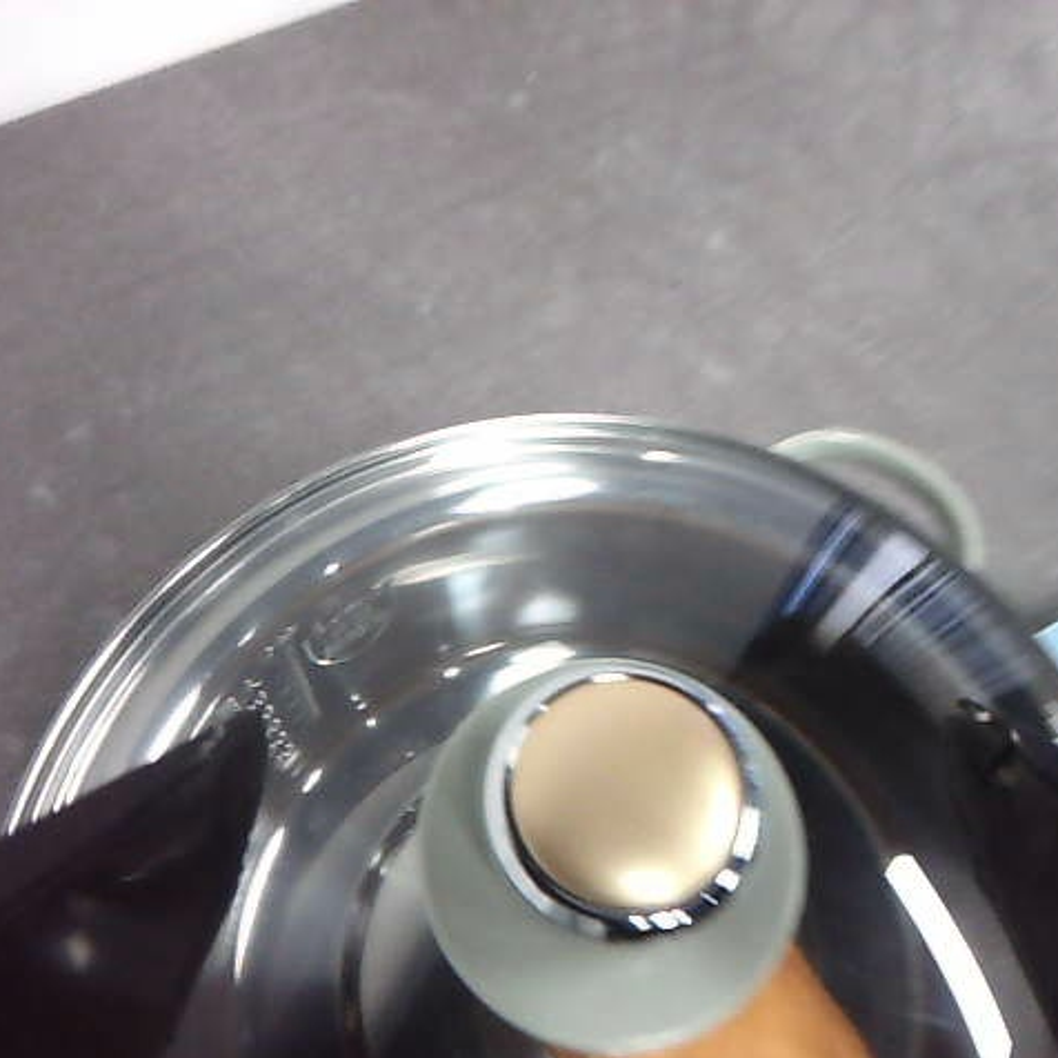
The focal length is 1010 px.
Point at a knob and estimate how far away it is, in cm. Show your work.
Location: (627, 854)
Edges: (541, 716), (715, 875)
Apparent size = sqrt((715 - 541)^2 + (875 - 716)^2) = 236 px
Real size ≈ 3.9 cm
Depth = focal length * real size / apparent size = 1010 * 3.9 / 236 = 16.7 cm
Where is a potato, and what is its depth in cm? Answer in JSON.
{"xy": [772, 1034], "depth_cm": 23.8}
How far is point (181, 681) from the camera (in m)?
0.236
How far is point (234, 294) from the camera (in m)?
0.479
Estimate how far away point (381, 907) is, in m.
0.304
